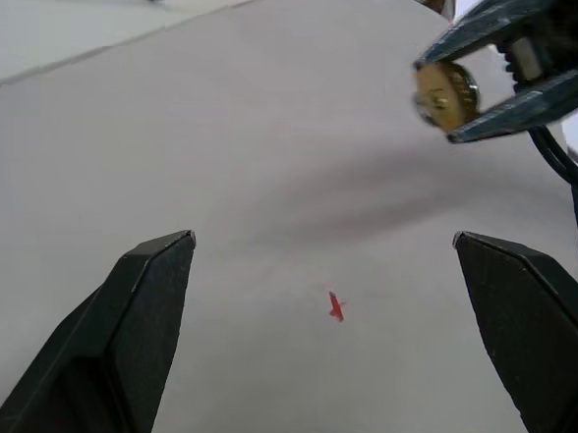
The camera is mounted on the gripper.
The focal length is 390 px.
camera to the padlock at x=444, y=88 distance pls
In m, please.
0.129 meters.
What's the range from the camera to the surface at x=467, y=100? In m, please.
0.129 meters.
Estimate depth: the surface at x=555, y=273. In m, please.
0.072 meters.
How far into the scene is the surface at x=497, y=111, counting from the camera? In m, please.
0.130 meters.
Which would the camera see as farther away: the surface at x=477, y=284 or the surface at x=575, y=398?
The surface at x=477, y=284.
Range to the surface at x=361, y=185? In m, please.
0.267 meters.
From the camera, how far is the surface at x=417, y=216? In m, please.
0.266 meters.
